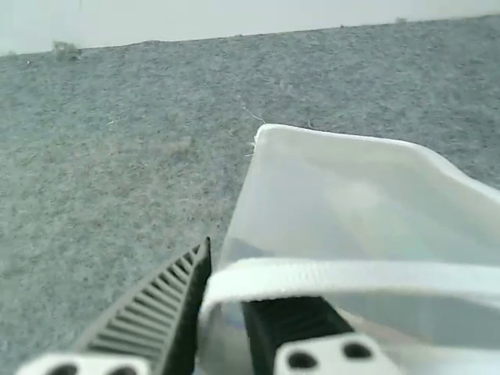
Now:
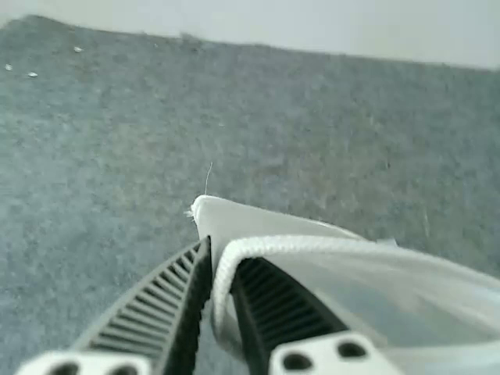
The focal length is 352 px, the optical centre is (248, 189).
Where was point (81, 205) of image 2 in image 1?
out of view
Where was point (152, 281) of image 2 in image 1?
on the gripper
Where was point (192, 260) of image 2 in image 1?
on the gripper
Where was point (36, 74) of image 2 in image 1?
out of view
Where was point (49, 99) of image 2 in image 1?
out of view
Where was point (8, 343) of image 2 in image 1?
out of view
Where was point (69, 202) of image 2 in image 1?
out of view
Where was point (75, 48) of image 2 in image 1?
out of view
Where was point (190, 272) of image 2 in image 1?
on the gripper
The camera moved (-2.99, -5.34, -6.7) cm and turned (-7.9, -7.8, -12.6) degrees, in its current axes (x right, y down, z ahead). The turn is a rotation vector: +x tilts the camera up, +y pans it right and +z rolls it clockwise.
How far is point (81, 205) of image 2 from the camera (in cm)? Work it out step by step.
Match in image 1: out of view, so can't triangulate
Depth by eye ~ 33.8 cm
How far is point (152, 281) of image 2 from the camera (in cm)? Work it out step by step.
Match in image 1: it moves with the camera, so can't triangulate
Depth by eye ~ 10.3 cm
